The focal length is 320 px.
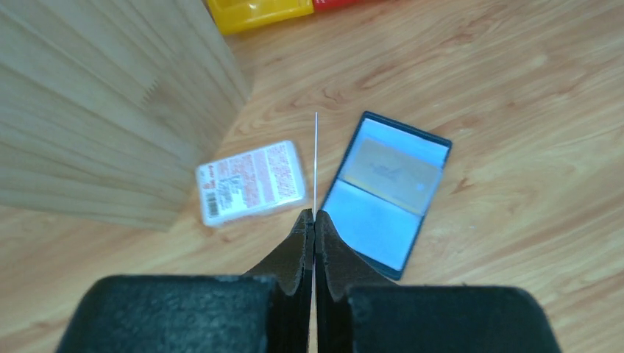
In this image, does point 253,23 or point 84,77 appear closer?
point 84,77

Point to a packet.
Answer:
(252, 182)

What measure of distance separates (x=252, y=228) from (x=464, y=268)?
22.1cm

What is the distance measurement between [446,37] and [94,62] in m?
0.362

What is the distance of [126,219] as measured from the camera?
289mm

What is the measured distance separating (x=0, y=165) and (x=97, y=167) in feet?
0.196

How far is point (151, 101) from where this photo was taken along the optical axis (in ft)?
0.845

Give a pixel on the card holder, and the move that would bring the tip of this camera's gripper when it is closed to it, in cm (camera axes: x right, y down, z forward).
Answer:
(386, 191), offset (7.3, -0.5, 18.0)

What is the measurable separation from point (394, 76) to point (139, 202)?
0.306 metres

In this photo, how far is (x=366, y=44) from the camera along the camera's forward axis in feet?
1.285

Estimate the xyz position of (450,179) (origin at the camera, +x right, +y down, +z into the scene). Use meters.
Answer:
(0.141, -0.001, 0.337)

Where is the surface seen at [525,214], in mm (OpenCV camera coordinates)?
(209, 35, 318)

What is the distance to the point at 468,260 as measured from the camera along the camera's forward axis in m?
0.314

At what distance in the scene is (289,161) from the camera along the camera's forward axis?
1.091ft

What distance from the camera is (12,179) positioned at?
18.9cm

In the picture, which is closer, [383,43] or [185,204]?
[185,204]

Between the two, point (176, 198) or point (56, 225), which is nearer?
point (176, 198)

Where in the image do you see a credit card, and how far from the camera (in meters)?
(316,158), 0.358 meters

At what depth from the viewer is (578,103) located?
1.120ft

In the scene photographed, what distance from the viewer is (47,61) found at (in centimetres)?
17.9
